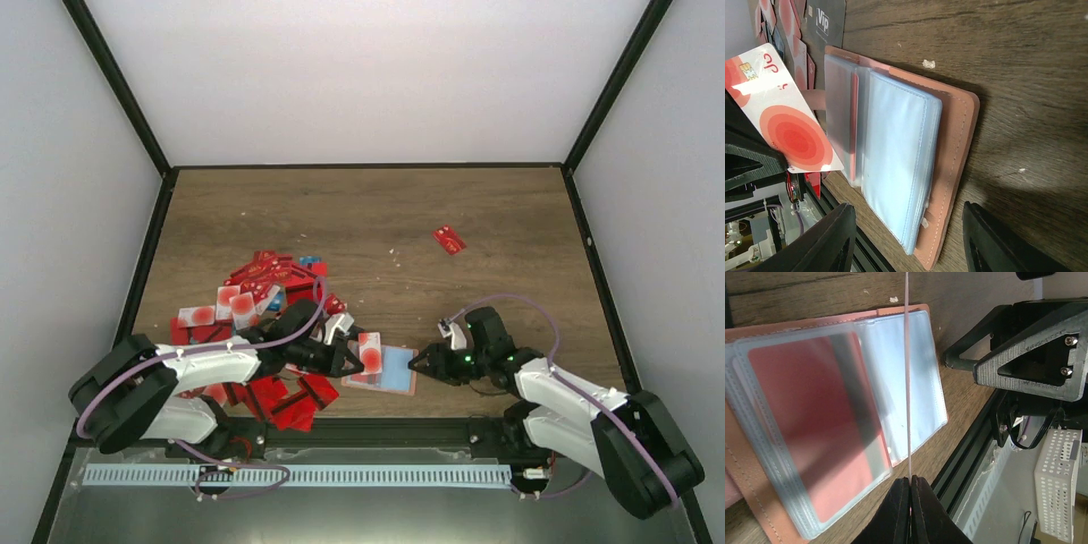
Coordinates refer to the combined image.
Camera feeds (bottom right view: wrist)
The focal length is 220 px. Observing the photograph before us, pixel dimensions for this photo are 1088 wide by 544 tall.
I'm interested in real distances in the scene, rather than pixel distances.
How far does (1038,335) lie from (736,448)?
0.572ft

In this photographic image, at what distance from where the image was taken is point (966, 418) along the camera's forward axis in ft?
0.845

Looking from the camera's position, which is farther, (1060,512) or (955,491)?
(1060,512)

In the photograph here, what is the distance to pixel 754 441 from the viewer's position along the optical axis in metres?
0.088

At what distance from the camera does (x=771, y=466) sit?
0.303 feet

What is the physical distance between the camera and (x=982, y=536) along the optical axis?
308mm

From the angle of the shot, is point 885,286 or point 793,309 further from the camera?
point 885,286

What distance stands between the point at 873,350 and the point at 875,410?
36 millimetres

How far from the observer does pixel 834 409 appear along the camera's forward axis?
0.367 ft

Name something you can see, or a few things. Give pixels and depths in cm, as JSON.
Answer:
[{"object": "red card", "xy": [810, 414], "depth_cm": 10.2}, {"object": "black frame rail", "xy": [969, 459], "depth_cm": 26.6}]

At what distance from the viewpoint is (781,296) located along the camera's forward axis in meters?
0.100

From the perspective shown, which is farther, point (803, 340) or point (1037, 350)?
point (1037, 350)

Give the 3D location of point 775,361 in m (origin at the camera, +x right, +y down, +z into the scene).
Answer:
(-0.054, -0.020, 0.090)

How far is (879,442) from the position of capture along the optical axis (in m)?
0.138

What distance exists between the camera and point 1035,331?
0.476ft

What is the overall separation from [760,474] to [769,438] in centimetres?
1.6

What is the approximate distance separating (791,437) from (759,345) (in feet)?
0.130

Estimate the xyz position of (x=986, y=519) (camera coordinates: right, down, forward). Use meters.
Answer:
(0.111, 0.158, 0.317)
